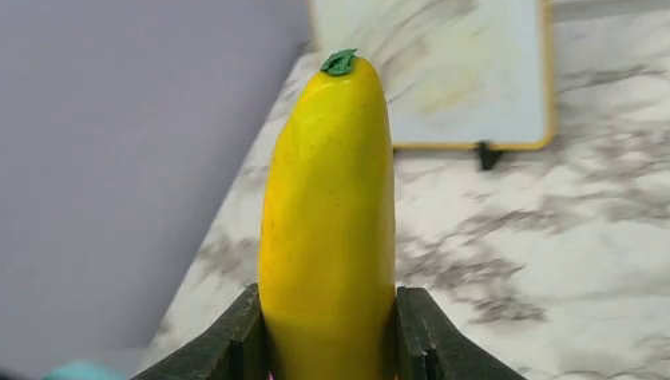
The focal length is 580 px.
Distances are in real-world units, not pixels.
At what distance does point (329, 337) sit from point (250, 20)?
894 mm

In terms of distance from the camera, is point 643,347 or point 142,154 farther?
point 142,154

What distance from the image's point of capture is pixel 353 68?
0.345 ft

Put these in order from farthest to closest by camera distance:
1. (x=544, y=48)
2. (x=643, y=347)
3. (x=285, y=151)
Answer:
(x=544, y=48), (x=643, y=347), (x=285, y=151)

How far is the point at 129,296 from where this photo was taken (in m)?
0.840

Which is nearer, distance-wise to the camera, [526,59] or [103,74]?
[526,59]

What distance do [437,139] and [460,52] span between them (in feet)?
0.304

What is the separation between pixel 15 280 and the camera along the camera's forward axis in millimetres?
742

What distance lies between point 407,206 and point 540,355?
0.231 m

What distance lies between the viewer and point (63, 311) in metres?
0.782

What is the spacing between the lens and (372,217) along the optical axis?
112mm

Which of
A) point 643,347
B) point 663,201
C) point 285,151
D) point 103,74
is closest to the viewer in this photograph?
point 285,151

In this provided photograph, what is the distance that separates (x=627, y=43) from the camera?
1.816 ft

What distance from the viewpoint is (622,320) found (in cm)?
42.5

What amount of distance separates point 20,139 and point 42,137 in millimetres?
25

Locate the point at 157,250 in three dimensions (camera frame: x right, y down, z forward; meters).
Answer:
(-0.261, 0.091, 0.865)

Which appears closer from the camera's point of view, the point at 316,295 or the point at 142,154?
the point at 316,295

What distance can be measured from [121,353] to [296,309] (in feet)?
2.651

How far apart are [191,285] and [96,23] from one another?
373 millimetres

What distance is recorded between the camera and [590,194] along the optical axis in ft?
1.632

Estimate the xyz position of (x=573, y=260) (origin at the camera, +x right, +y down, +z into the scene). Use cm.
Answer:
(20.2, 5.9, 47.7)

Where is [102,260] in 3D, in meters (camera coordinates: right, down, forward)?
(-0.321, 0.098, 0.813)

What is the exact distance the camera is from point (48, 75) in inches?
29.82
